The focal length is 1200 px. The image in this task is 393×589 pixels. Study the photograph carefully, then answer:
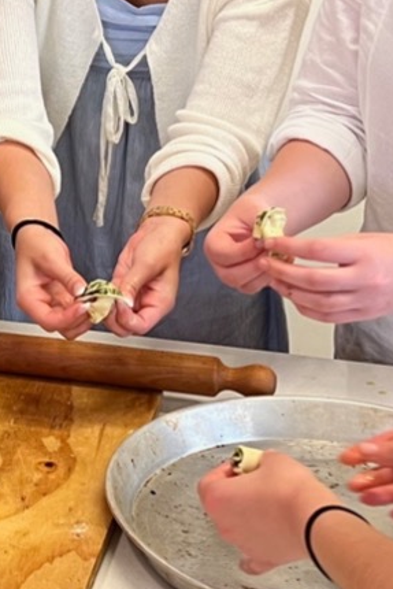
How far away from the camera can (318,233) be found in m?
2.79

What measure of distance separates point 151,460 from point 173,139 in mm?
617

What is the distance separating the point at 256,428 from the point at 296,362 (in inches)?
9.0

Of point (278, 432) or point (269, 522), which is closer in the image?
point (269, 522)

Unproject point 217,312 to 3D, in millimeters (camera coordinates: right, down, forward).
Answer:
(31, 28, 1883)

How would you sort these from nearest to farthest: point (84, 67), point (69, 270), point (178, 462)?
point (178, 462)
point (69, 270)
point (84, 67)

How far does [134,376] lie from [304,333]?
1.65 m

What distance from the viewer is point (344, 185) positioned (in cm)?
160

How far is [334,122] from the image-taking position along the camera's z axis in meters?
1.60

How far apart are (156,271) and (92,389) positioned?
20 centimetres

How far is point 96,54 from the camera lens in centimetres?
181

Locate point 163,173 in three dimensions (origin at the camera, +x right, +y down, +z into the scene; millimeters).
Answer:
(-46, -170, 1669)

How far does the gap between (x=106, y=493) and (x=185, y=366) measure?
0.84ft

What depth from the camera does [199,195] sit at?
1.65 m

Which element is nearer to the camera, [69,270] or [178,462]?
[178,462]

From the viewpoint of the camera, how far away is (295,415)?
1343 millimetres

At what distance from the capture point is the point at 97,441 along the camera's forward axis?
50.9 inches

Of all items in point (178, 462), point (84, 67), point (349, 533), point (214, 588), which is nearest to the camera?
point (349, 533)

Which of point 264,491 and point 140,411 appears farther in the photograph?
point 140,411

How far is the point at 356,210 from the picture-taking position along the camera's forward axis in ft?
9.44

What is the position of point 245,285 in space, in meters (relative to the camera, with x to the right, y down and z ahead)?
(0.06, -0.01, 1.47)

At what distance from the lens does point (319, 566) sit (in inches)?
34.8

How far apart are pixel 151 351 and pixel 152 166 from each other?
1.23ft
